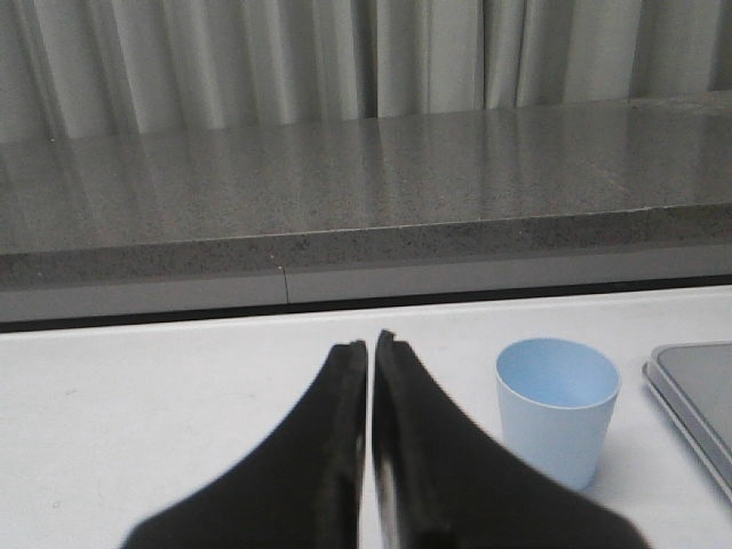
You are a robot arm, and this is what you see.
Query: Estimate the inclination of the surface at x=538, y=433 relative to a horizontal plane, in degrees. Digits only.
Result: 84
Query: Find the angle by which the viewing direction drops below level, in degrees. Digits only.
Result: 27
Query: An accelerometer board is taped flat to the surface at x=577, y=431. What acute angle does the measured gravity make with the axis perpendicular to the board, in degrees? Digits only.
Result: 84
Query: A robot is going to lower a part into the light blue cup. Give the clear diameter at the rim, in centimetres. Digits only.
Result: 7
